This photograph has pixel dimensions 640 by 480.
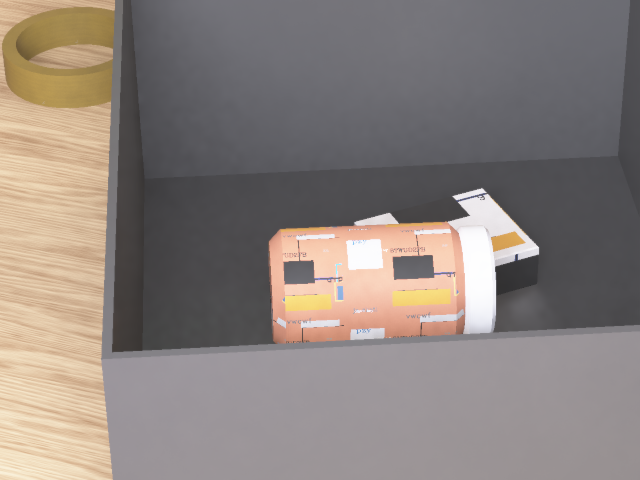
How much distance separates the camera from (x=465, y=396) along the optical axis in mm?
844

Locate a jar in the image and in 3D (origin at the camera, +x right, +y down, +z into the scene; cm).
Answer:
[381,282], at (3.0, 2.1, 98.8)

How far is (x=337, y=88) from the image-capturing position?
47.82 inches

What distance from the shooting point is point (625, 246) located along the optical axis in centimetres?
117.4

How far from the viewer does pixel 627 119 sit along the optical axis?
1.22 meters

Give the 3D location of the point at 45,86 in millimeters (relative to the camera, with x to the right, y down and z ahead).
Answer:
(-177, -99, 1312)

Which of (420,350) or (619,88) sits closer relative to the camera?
(420,350)

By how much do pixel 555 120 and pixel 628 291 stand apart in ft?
0.48

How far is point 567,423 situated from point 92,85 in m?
0.55

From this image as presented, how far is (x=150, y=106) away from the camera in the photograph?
3.981 feet

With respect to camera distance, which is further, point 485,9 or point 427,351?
point 485,9

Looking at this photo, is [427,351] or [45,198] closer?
[427,351]

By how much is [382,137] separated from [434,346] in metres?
0.42

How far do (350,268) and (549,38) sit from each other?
0.28 metres

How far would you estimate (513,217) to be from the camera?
1200 mm

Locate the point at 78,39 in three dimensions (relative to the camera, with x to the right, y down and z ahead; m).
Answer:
(-0.165, -0.137, 1.386)

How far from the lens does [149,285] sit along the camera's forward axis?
114.9 centimetres

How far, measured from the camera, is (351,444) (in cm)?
85.5
